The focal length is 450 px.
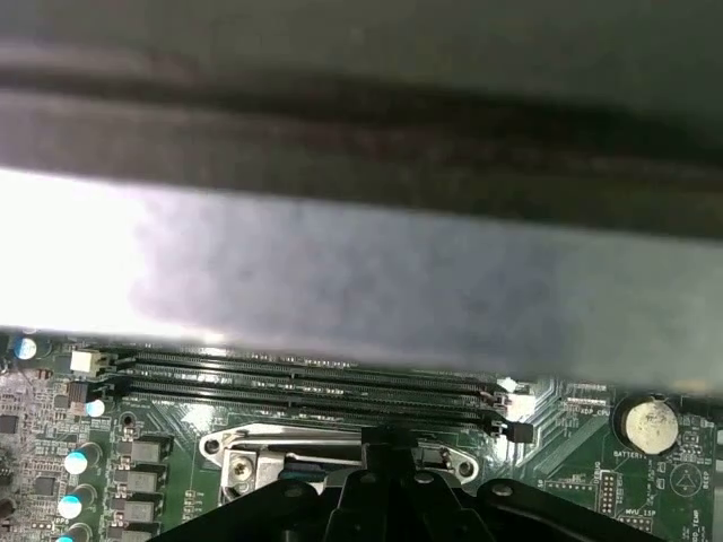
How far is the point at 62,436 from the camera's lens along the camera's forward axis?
164 mm

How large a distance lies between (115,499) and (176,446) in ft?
0.10

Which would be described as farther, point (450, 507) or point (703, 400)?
point (703, 400)

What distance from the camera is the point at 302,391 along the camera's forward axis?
0.546 feet

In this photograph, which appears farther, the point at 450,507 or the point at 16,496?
the point at 16,496

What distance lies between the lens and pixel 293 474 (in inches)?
6.19

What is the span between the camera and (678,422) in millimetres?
171

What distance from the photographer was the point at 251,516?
9.3 centimetres

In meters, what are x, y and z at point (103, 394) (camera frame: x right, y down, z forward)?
(-0.091, 0.042, 0.156)

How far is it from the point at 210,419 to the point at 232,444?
0.040ft

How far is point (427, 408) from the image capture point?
0.17 m

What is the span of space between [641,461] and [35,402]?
0.757 ft

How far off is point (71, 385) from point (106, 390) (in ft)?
0.04

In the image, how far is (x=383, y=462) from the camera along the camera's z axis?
12.7cm

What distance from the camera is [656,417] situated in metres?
0.17

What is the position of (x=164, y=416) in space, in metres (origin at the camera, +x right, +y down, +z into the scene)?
(-0.074, 0.052, 0.166)

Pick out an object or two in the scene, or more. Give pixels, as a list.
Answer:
- case wall (363, 271)
